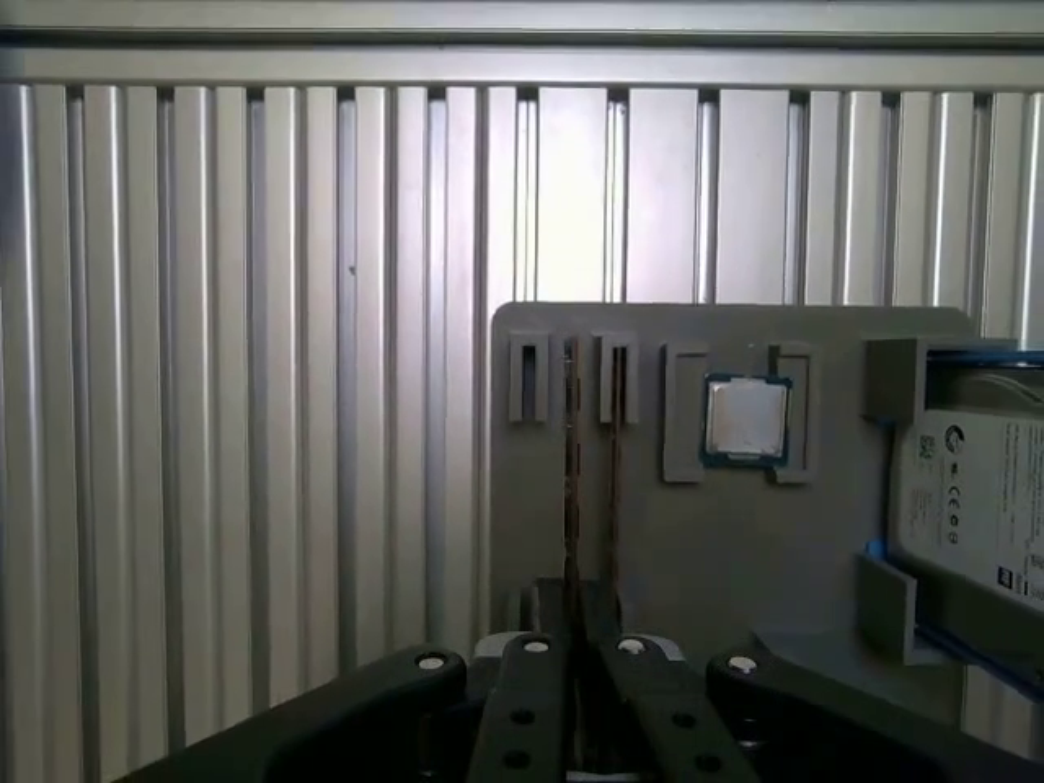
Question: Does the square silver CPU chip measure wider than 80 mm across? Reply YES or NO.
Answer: NO

